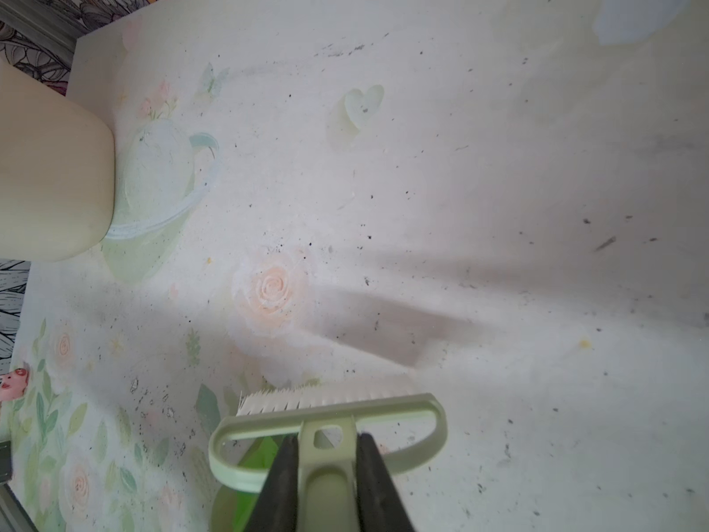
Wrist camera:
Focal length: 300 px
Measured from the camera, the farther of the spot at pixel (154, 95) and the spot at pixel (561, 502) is the spot at pixel (154, 95).
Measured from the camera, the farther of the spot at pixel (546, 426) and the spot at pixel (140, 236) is the spot at pixel (140, 236).
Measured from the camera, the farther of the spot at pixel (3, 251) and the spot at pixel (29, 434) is the spot at pixel (29, 434).
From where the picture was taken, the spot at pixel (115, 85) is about 41.6 cm away.
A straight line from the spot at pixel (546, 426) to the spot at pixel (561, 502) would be 3.5 cm long.
